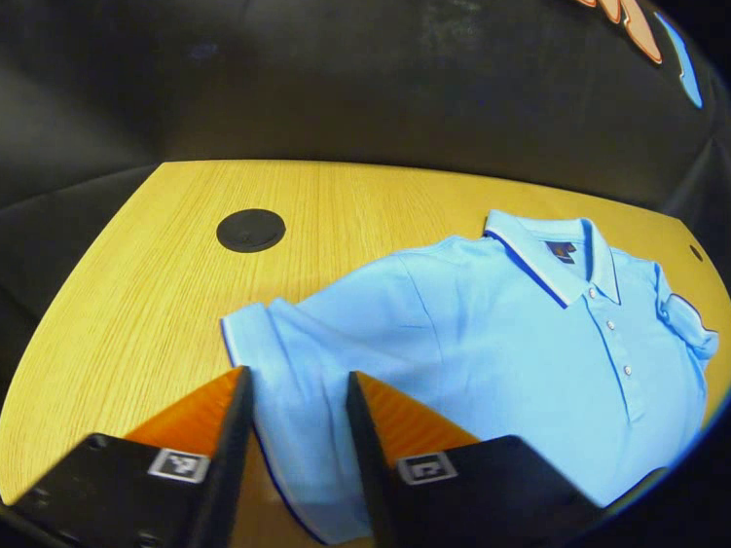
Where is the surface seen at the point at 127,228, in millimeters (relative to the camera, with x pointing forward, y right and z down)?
(212, -208, -44)

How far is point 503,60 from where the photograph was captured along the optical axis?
0.224 meters

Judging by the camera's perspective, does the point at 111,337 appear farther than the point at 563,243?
No

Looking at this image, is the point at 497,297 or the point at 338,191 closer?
the point at 497,297

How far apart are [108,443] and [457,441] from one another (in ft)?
0.363

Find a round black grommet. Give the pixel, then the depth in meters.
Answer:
[250, 231], 0.231 meters

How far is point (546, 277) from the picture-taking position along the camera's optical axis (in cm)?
21.9

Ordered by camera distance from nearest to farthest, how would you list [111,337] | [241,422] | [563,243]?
1. [241,422]
2. [111,337]
3. [563,243]

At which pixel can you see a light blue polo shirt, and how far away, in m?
(509, 355), 0.179 m

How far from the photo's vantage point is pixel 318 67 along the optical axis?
223 mm

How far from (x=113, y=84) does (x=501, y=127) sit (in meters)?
0.418

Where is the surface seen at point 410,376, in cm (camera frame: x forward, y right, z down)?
(16.3, 2.6, 6.3)

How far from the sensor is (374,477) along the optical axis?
0.077 meters

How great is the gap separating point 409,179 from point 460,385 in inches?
9.26

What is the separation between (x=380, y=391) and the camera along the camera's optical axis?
0.132 m

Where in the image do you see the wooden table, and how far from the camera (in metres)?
[139,287], 0.177 metres

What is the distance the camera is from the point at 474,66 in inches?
9.13

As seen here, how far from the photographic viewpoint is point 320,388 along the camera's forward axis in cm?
14.4

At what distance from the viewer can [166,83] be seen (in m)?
0.200

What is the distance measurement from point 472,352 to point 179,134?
35.1cm
